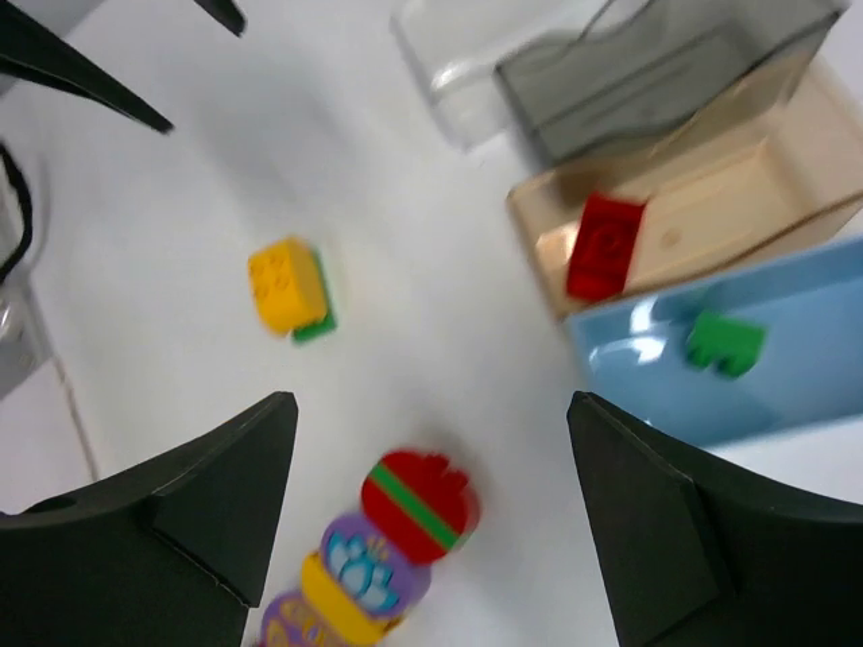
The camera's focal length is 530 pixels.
Direction check: does moving the yellow brick seen at (283, 270) to the light blue bin seen at (804, 297) mean going left or right in the image?
Answer:
right
Would the fingertips move past the yellow brick seen at (283, 270) with the gripper advancing 8 cm? Answer yes or no.
Answer:
No.
Which way — left or right — should the gripper slide to avoid the green lego seen at (726, 343)?
Answer:
left
